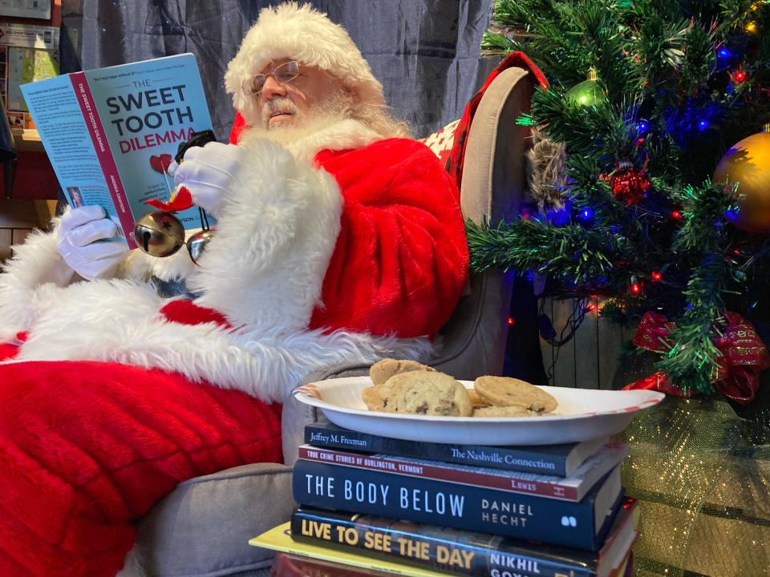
For the santa's white glove @ 210,173 versus the chocolate chip cookie @ 425,394, the deeper object is the santa's white glove.
Measured along its longest side, the chocolate chip cookie @ 425,394 is about 8.1 cm.
The real-world length of the white plate @ 481,431 comes to approximately 30.2 cm.
